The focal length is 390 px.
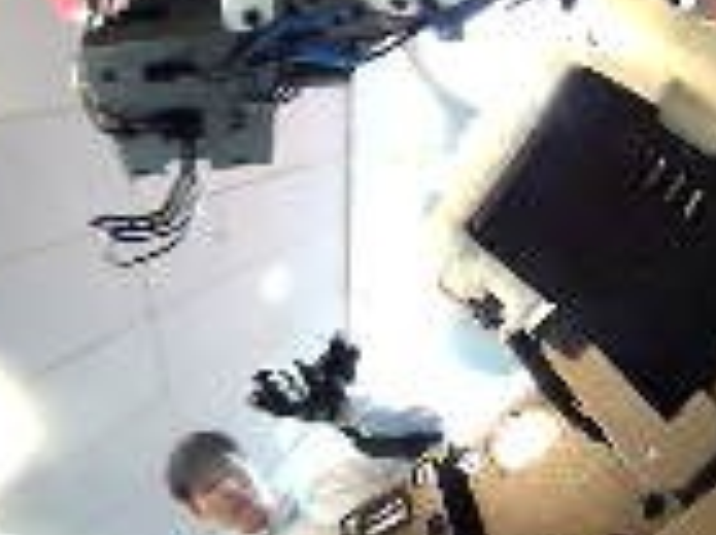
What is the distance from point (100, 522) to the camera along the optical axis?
1.844 meters

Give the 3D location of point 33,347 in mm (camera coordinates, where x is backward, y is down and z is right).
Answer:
(-1388, 415, -1404)

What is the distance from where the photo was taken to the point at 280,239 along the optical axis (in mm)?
3002

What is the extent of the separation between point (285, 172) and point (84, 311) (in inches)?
68.73

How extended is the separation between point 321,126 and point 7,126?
245.8cm

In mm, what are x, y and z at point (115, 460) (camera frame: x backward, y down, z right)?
(-1921, 1173, -1346)

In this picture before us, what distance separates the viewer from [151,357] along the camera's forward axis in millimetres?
2060

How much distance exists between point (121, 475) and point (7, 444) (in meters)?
0.798

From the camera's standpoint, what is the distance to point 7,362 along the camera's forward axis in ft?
4.209

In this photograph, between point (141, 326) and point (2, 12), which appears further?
point (141, 326)

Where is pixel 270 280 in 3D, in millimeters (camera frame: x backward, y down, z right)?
(-3000, 111, -672)

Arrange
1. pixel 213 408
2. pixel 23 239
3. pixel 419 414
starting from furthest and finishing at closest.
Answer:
pixel 213 408, pixel 23 239, pixel 419 414

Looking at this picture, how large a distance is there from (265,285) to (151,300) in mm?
1041

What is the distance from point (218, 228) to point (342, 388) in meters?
1.846

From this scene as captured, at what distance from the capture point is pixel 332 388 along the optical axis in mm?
763

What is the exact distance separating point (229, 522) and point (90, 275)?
1398mm

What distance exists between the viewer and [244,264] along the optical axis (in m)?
2.664

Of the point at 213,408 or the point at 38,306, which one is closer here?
the point at 38,306

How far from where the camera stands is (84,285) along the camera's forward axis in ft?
5.186

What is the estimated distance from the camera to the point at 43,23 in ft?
3.484

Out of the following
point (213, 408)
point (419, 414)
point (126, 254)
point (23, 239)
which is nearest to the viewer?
point (419, 414)

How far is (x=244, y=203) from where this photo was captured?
251.3cm

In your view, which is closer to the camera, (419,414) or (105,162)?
(419,414)
